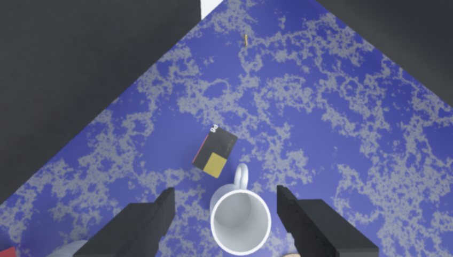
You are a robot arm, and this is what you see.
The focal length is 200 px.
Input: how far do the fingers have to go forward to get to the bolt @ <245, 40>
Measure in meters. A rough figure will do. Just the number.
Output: 0.26
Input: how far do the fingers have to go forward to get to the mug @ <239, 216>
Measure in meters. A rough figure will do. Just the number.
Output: 0.17
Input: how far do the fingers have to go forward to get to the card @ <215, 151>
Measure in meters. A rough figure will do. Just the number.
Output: 0.20
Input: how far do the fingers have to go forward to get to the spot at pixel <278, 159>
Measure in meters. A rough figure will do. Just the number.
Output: 0.21
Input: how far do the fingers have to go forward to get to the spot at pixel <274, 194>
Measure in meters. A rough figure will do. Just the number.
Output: 0.19
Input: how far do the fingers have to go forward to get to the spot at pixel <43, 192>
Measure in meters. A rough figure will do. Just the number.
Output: 0.16
